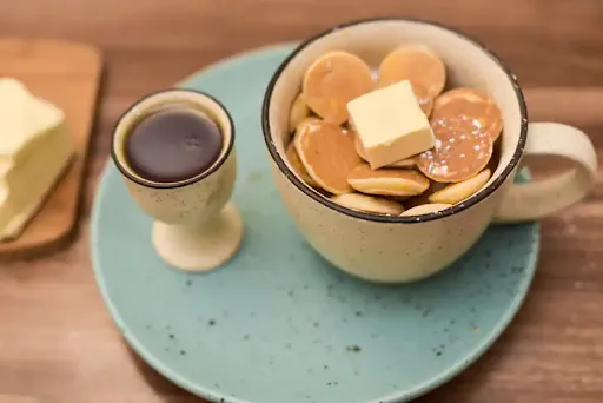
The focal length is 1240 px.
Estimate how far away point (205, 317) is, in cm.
52.5
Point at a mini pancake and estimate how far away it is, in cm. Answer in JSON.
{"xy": [388, 180], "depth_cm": 49.0}
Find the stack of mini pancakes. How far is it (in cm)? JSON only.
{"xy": [404, 177], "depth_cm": 49.6}
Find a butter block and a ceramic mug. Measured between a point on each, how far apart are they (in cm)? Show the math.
Butter block: pixel (390, 124), depth ≈ 49.6 cm
Ceramic mug: pixel (443, 226), depth ≈ 47.7 cm
Gap in the image plane ≈ 4.5 cm
Depth gap = 49.6 − 47.7 = 1.9 cm
Straight-line distance = √(gap in the image plane² + depth gap²) = √(4.5² + 1.9²) = 4.9 cm
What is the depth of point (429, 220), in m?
0.471
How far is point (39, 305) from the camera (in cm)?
54.4
